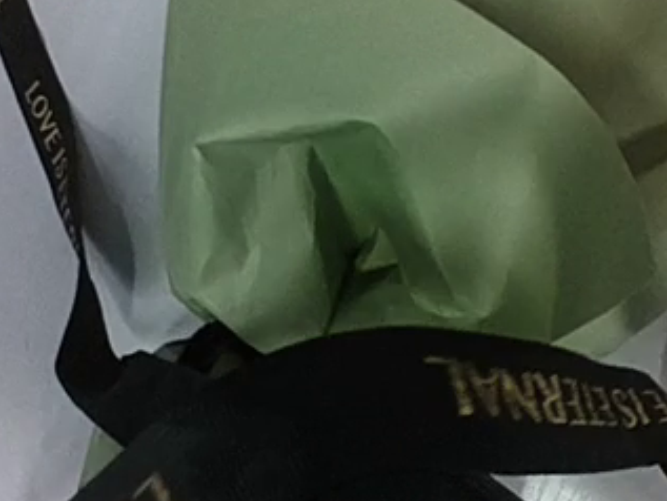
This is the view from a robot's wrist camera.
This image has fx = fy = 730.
Operator: Please report the distance between the lens and the point at (110, 287).
Robot: about 28 centimetres
Operator: Please report the distance between the lens and the point at (331, 22).
Robot: about 13 centimetres
Operator: Please report the distance between the lens and the point at (449, 137).
Robot: about 13 centimetres
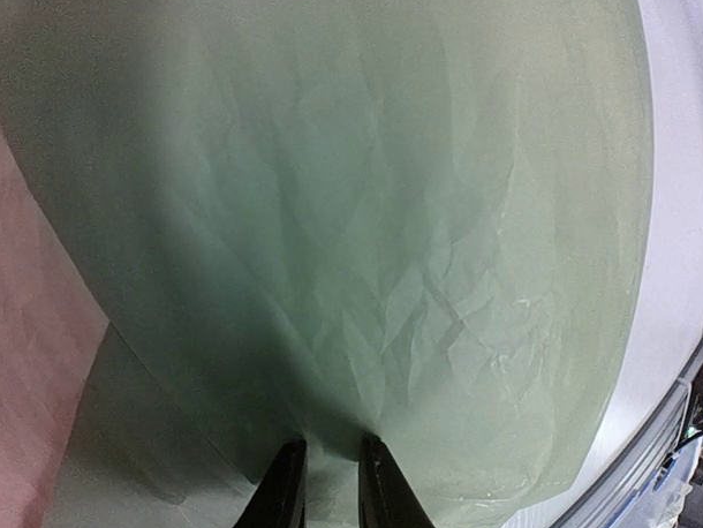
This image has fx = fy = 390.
Operator: Please report the distance between the lens and the point at (516, 370).
Robot: about 14 centimetres
Operator: Please report the distance between the lens and the point at (140, 108).
Robot: about 7 centimetres
Operator: Please report the distance between the lens and the point at (119, 322).
Robot: about 7 centimetres
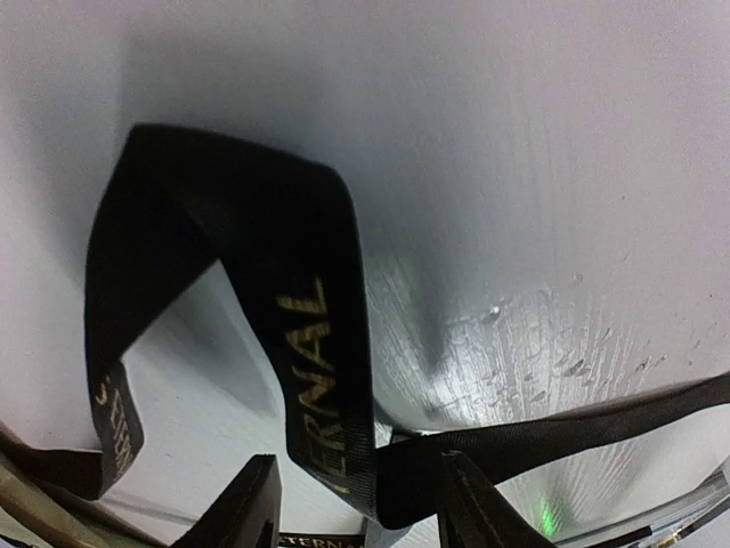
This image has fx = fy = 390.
Operator: Please report the distance between the lens and the point at (618, 452).
Robot: about 13 centimetres
Operator: Please report the distance between the lens and the point at (439, 370).
Robot: about 9 centimetres
Operator: Please report the distance between the lens and the point at (605, 46).
Robot: about 4 centimetres
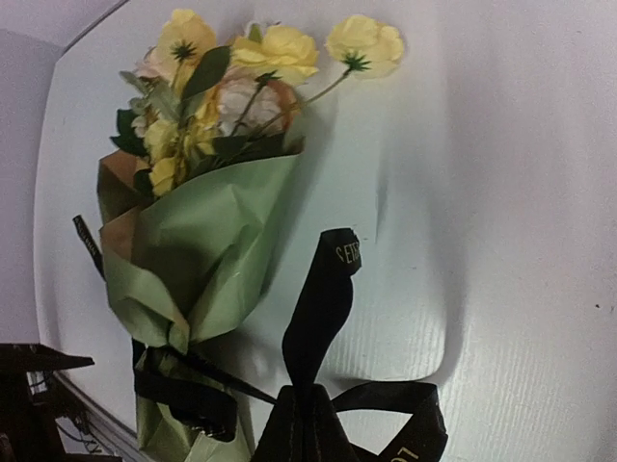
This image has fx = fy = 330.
Operator: Please report the distance between the lens and the point at (87, 341).
Robot: about 46 centimetres
Operator: Please report the distance between the lens and the point at (313, 16).
Robot: about 26 centimetres
Operator: Please report the distance between the lens and the point at (102, 280).
Robot: about 42 centimetres
